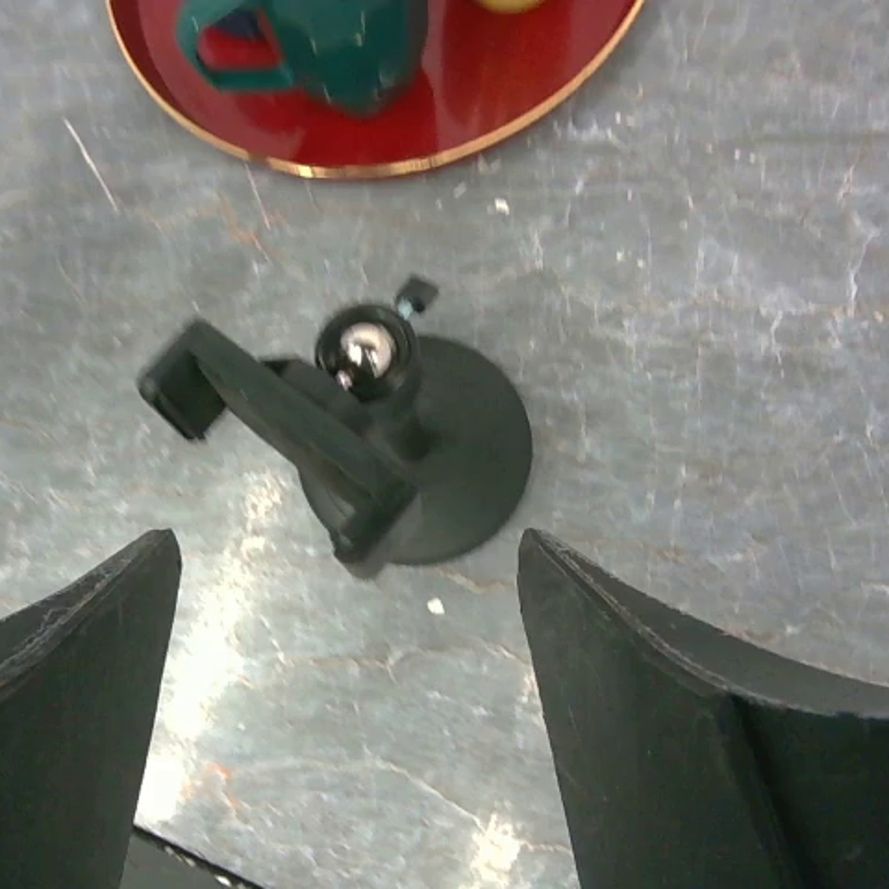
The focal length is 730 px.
Straight-line range from the fingertips to the red tray at 499,73: 32.1 cm.
